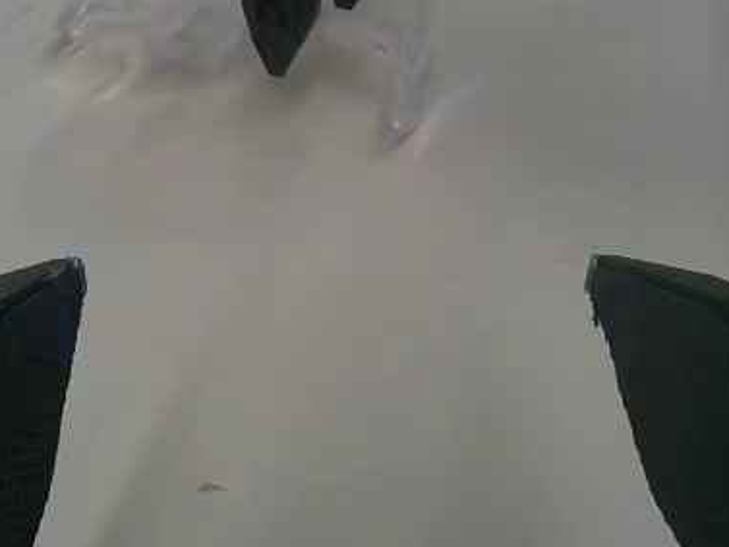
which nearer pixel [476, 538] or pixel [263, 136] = Pixel [476, 538].
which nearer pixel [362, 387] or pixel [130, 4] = Pixel [362, 387].
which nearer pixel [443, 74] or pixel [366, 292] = Pixel [366, 292].
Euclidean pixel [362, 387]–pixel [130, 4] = 0.219 m.
